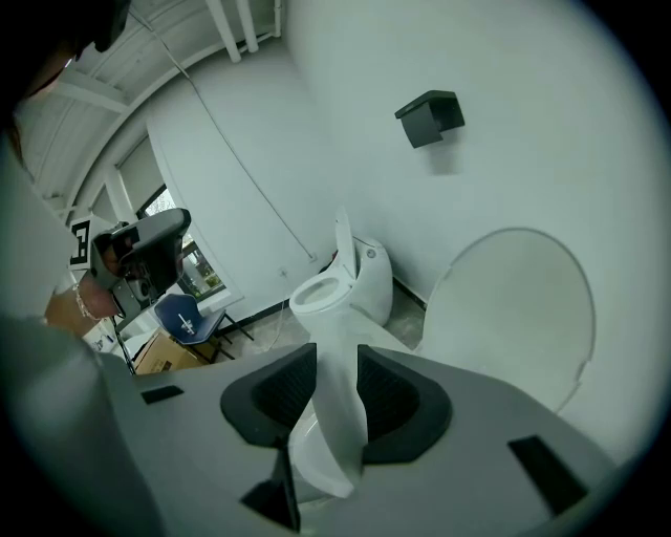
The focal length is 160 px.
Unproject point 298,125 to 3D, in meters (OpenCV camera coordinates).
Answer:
(-0.316, -1.188, 1.047)

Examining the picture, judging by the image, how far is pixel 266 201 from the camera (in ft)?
4.094

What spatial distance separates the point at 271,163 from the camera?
113.0 centimetres

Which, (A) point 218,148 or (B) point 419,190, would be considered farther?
(A) point 218,148

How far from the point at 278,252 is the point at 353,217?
2.564ft

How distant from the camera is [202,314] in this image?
1.466m

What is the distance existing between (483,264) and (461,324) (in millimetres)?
147

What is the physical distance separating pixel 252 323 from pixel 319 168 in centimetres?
173.7

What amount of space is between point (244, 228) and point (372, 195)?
3.650ft

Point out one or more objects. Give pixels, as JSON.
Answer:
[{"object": "white toilet seat", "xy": [336, 424]}]

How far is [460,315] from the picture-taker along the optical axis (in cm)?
27.3

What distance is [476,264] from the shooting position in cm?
21.6

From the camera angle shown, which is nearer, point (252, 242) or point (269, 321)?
point (252, 242)

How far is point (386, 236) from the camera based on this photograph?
1.123m

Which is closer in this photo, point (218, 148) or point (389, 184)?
point (389, 184)

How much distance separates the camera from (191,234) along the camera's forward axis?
117.2cm

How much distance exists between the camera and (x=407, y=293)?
1155 mm

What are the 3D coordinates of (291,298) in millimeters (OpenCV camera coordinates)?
(-281, 202, 982)
